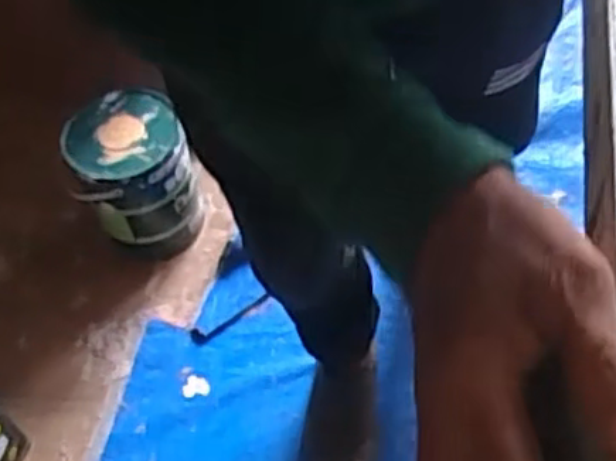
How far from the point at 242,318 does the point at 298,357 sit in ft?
0.384

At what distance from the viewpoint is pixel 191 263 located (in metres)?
1.463

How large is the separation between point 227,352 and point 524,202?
1.082 meters

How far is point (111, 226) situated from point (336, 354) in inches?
16.72

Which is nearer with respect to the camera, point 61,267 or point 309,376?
point 309,376

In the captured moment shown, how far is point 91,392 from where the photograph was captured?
4.484 feet

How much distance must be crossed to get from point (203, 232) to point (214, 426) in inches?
13.28

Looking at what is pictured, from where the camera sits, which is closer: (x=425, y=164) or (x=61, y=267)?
(x=425, y=164)

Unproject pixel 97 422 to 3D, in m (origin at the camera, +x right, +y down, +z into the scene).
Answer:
(-0.304, 0.278, 1.333)

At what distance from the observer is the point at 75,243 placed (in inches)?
60.14

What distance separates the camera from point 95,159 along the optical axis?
1.310 metres

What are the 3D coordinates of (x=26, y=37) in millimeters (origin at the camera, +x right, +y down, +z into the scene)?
(-465, -321, 1529)

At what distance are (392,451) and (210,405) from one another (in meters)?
0.273

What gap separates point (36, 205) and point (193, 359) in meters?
0.400

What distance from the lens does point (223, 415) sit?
1.297 metres

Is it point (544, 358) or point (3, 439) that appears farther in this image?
point (3, 439)

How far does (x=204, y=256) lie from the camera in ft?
4.806

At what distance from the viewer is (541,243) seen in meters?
0.299

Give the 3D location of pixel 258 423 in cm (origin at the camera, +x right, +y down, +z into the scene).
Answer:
(-6.9, 27.3, 128.1)

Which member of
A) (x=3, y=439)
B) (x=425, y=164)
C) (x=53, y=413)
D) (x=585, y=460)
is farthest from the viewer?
(x=53, y=413)

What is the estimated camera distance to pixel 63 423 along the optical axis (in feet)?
4.429

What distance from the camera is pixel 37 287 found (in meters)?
1.483

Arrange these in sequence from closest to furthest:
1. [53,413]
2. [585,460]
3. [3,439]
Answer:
1. [585,460]
2. [3,439]
3. [53,413]
